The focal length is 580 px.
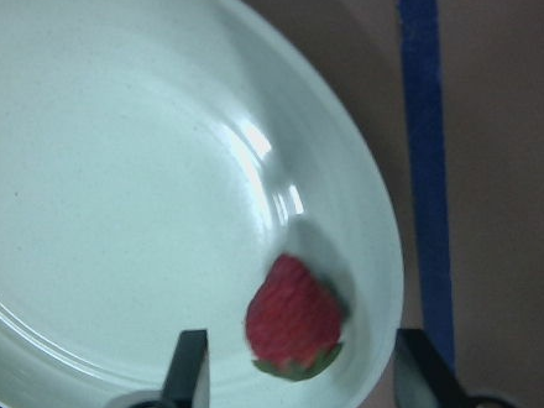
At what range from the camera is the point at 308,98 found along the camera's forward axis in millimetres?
148

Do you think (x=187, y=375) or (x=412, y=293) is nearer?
(x=187, y=375)

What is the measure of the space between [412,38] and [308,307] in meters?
0.086

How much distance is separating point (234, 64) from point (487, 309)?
11.6 cm

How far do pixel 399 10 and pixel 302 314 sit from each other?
94 millimetres

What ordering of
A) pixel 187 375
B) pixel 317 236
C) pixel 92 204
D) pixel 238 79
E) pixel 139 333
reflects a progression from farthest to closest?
pixel 139 333
pixel 92 204
pixel 317 236
pixel 238 79
pixel 187 375

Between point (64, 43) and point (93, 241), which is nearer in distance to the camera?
point (64, 43)

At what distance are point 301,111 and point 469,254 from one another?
0.074 m

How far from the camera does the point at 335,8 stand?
0.502ft

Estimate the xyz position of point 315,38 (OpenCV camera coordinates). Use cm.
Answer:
(1.2, -4.5, 15.8)

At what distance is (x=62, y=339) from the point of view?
240mm

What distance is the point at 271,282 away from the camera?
0.189 metres

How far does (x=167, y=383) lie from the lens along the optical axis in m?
0.121

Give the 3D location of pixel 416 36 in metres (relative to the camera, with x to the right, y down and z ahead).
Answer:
(0.037, -0.044, 0.152)

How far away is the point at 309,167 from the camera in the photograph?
0.167 metres

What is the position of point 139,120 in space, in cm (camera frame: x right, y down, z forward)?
(-4.1, -2.6, 17.9)

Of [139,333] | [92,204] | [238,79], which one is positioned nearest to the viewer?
[238,79]

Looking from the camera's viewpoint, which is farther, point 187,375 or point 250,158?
point 250,158

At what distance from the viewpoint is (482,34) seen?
14.9 centimetres

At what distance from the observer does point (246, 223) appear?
190mm

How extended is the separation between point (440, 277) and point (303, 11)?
0.095 metres

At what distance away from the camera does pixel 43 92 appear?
7.16 inches
